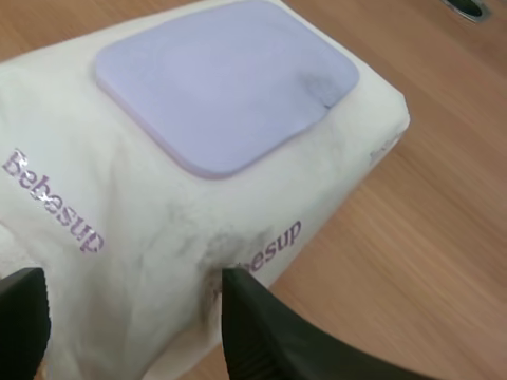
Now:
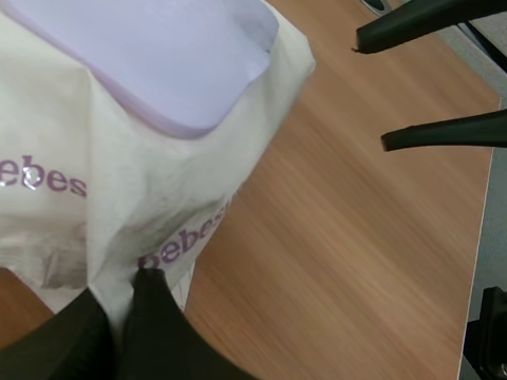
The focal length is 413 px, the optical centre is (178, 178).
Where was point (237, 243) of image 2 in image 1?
[316, 275]
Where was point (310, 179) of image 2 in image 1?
[393, 208]
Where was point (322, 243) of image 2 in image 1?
[408, 275]
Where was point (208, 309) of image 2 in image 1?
hidden
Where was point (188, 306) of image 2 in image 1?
hidden
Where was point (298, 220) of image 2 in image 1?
[381, 251]
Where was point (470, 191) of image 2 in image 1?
out of view
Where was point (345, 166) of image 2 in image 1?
[435, 192]
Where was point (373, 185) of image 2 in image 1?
[468, 211]
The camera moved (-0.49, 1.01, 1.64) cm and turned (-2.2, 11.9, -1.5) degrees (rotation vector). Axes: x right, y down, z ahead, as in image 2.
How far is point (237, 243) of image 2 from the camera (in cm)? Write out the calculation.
Match in image 1: (316, 275)
Lens distortion: small
Without the rotation = (316, 275) rotated by (2.2, -11.9, 1.5) degrees = (223, 257)
Shift in x = 223 - 237 = -14 px
Pixels from centre = 223 - 178 = 45 px
Depth = (focal length * move right - pixels from centre * move ahead) / shift = (413 * (-0.49) - 45 * 1.64) / (-14) = (-202.37 - 73.8) / (-14) = -276.17 / (-14) = 19.7 cm
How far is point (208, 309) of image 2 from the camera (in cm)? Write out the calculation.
Match in image 1: hidden, so can't triangulate
Estimated depth ≈ 17.2 cm
